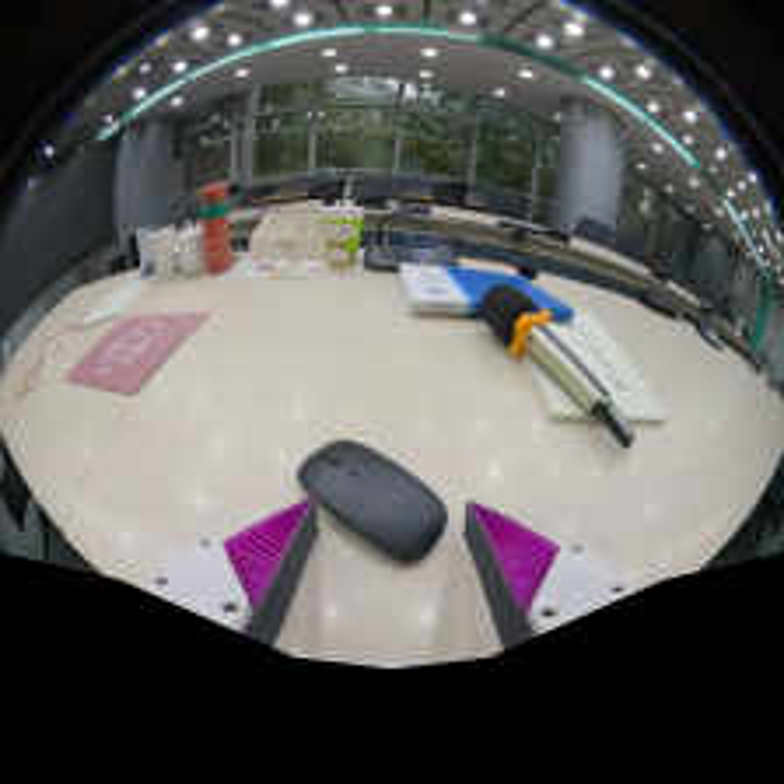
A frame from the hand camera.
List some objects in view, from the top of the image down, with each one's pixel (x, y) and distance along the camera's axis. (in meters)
1. black office chair: [453, 194], 2.442 m
2. orange bottle: [215, 201], 0.495 m
3. green snack container: [341, 225], 0.528 m
4. black office chair: [596, 232], 2.532 m
5. white cup: [162, 243], 0.531 m
6. white cup: [190, 243], 0.540 m
7. blue and white book: [428, 288], 0.473 m
8. microphone: [509, 309], 0.358 m
9. white notepad: [586, 337], 0.429 m
10. black computer mouse: [362, 484], 0.196 m

